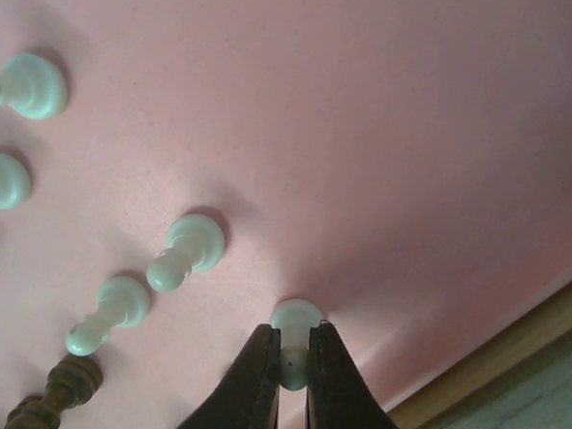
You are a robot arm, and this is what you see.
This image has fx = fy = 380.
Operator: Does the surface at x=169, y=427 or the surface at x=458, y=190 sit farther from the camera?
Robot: The surface at x=169, y=427.
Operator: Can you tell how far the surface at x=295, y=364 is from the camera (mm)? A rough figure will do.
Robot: 86mm.
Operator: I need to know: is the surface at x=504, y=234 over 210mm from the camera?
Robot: No.
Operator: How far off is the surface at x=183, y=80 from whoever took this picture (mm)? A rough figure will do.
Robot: 90mm.
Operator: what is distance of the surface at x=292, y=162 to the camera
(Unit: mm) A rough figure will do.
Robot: 92mm.
